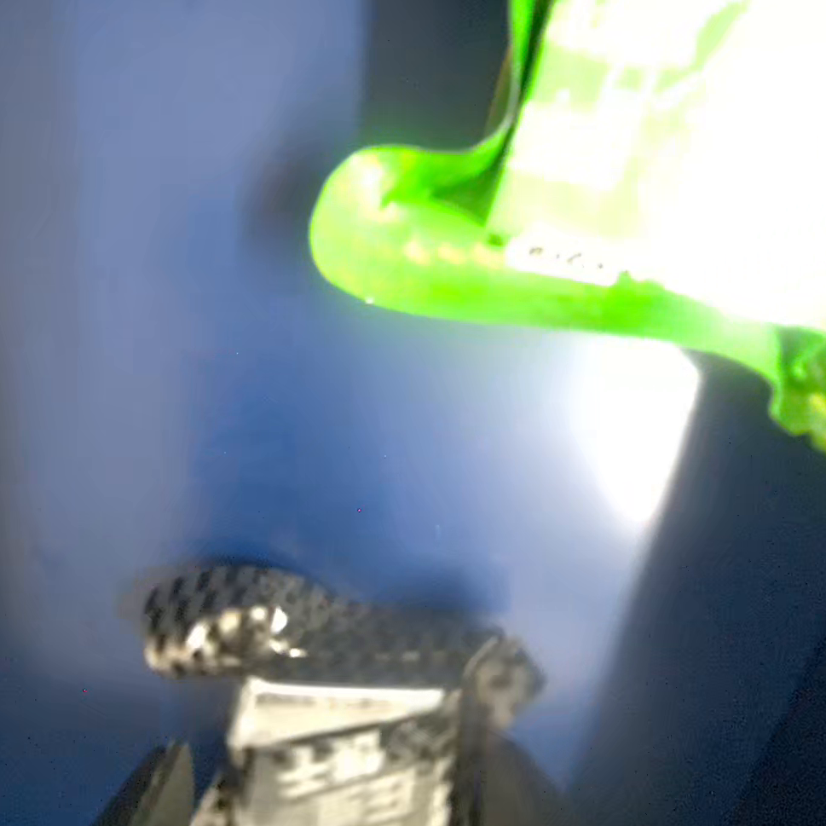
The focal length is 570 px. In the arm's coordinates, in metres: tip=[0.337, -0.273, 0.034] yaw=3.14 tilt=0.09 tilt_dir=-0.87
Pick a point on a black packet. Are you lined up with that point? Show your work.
Black packet: at (331, 813)
Spot straight below the gripper: (341, 758)
Gap right in the picture ≈ -0.001 m
Gap up in the picture ≈ -0.003 m
Picture right, in the arm's axes = (cos(yaw), sin(yaw)) = (cos(3.14), sin(3.14)) = (-1.000, 0.002)
Picture up, in the arm's axes = (-sin(yaw), cos(yaw)) = (-0.002, -1.000)
Move = gap right * picture right + gap up * picture up = -0.001 * (-1.000, 0.002) + (-0.003) * (-0.002, -1.000) = (0.001, 0.003) m
New position = tip + move = (0.337, -0.273) + (0.001, 0.003) = (0.338, -0.270) m
Distance to move = sqrt(0.001^2 + 0.003^2) = 0.003 m
Lined up (within 0.02 m)? 0.003 < 0.02, so yes
